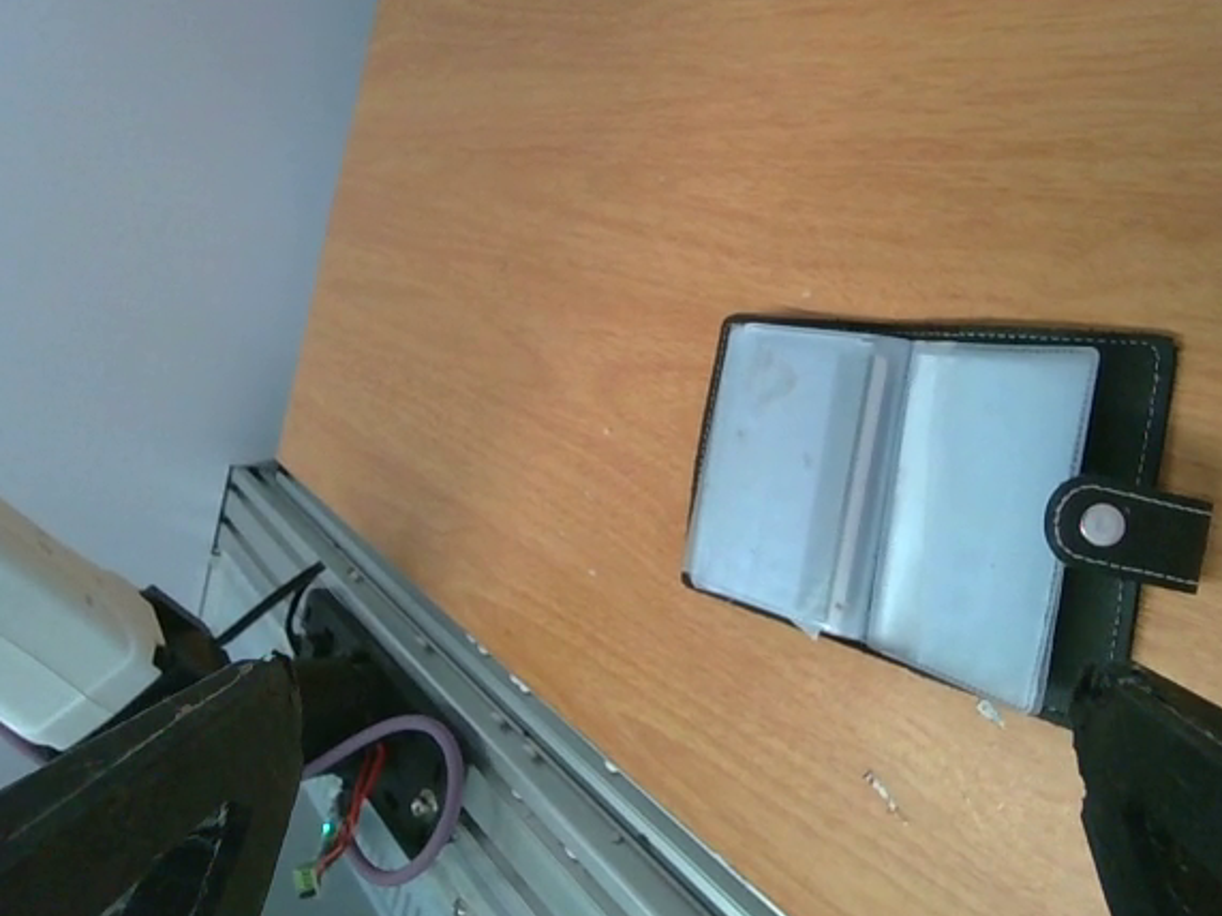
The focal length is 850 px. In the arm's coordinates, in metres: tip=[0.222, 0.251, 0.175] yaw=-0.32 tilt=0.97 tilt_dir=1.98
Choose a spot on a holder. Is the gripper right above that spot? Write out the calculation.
Holder: pixel (917, 510)
Spot straight below the gripper: (1147, 638)
Error right in the image ~ -0.057 m
Error up in the image ~ 0.035 m
Image right, in the arm's axes = (cos(yaw), sin(yaw)) = (cos(-0.32), sin(-0.32)) = (0.949, -0.315)
Image up, in the arm's axes = (-sin(yaw), cos(yaw)) = (0.315, 0.949)
Move = error right * image right + error up * image up = -0.057 * (0.949, -0.315) + 0.035 * (0.315, 0.949) = (-0.043, 0.051) m
Target = tip + move = (0.222, 0.251) + (-0.043, 0.051) = (0.179, 0.302) m
Distance to move = sqrt((-0.043)**2 + 0.051**2) = 0.067 m
Lined up (within 0.02 m)? 0.067 >= 0.02, so no
